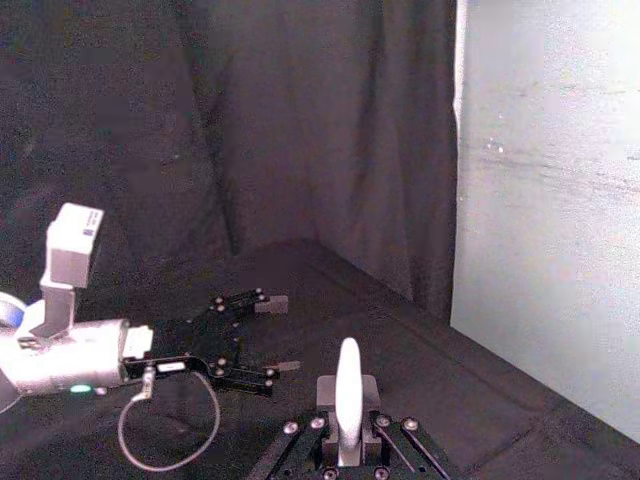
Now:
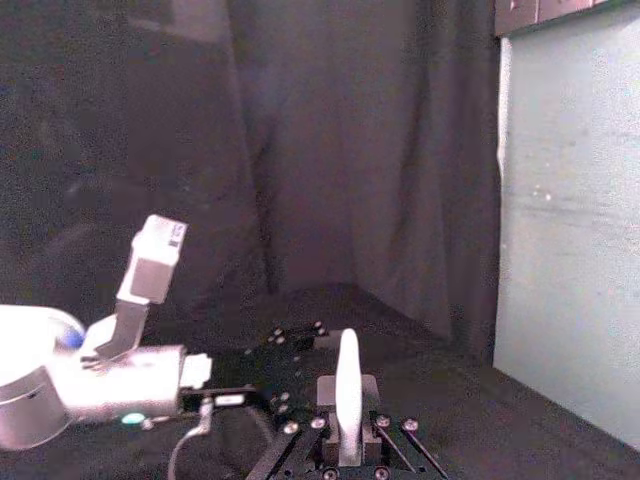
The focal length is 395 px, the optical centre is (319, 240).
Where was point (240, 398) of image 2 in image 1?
[181, 365]
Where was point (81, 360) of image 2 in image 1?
[18, 341]
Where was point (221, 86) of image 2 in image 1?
[163, 41]
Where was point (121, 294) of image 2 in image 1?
[44, 281]
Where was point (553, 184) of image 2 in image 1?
[505, 136]
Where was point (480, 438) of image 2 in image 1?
[414, 384]
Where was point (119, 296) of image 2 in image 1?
[42, 283]
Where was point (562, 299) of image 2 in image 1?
[511, 248]
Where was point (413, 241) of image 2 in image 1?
[373, 195]
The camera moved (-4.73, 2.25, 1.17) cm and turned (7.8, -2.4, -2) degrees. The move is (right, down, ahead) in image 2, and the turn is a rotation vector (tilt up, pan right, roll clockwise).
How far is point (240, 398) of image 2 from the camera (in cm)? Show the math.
Same point in image 1: (181, 365)
Lens distortion: small
Corrected for the turn = (181, 365) rotated by (-7.8, 2.4, 2) degrees = (187, 420)
Shift in x = 187 - 240 = -53 px
Pixels from centre = 187 - 319 = -132 px
Depth = (focal length * move right - pixels from centre * move ahead) / shift = (395 * (-4.73) - (-132) * 1.17) / (-53) = (-1868.35 - (-154.44)) / (-53) = -1713.91 / (-53) = 32.3 cm
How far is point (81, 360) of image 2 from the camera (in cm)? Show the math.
Same point in image 1: (18, 341)
Lens distortion: small
Corrected for the turn = (18, 341) rotated by (-7.8, 2.4, 2) degrees = (27, 386)
Shift in x = 27 - 81 = -54 px
Pixels from centre = 27 - 319 = -292 px
Depth = (focal length * move right - pixels from centre * move ahead) / shift = (395 * (-4.73) - (-292) * 1.17) / (-54) = (-1868.35 - (-341.64)) / (-54) = -1526.71 / (-54) = 28.3 cm
